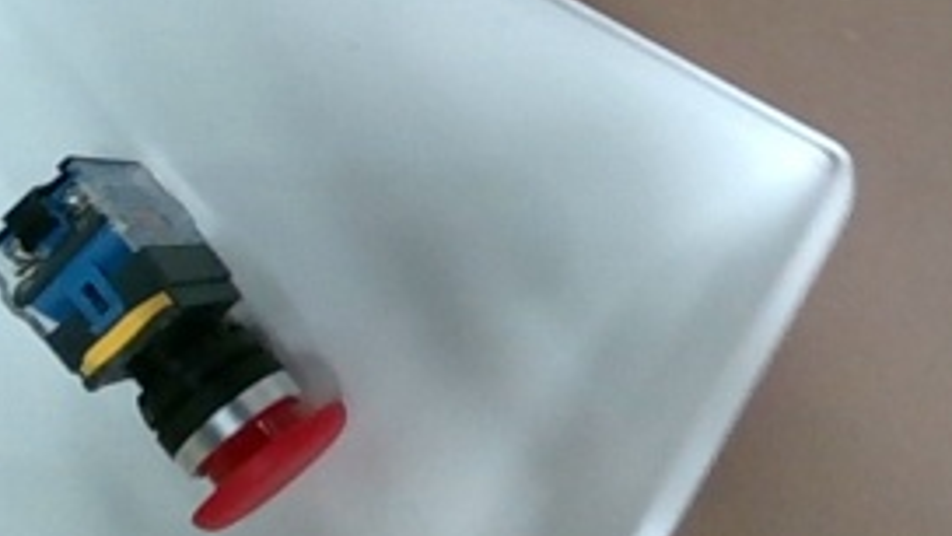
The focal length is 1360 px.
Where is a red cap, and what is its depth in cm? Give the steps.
Pixel: (288, 439)
Edge pixels: (196, 511), (335, 399)
Span in the image = sqrt((335 - 196)**2 + (511 - 399)**2) = 179 px
Real span ~ 3.6 cm
Distance from the camera = focal length * real span / span in the image = 1360 * 3.6 / 179 = 27.4 cm
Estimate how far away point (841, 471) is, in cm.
42.1
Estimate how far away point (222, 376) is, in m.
0.275
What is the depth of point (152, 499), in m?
0.309
